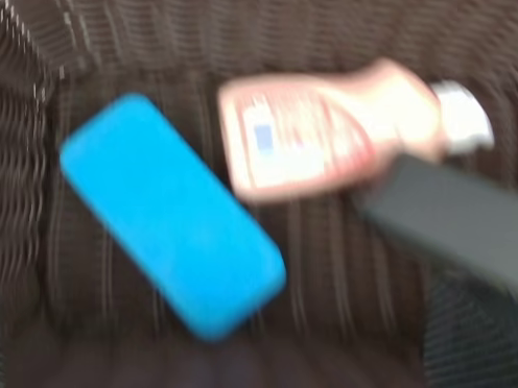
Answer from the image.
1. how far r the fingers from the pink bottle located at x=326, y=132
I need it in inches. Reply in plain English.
I estimate 6.3 inches.
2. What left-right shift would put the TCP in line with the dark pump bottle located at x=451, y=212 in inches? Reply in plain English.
Roughly 3.5 inches right for the dark pump bottle located at x=451, y=212.
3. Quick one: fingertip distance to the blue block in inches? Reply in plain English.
About 5.8 inches straight-line.
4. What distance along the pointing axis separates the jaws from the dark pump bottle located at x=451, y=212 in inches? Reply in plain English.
3.9 inches from the fingertips.
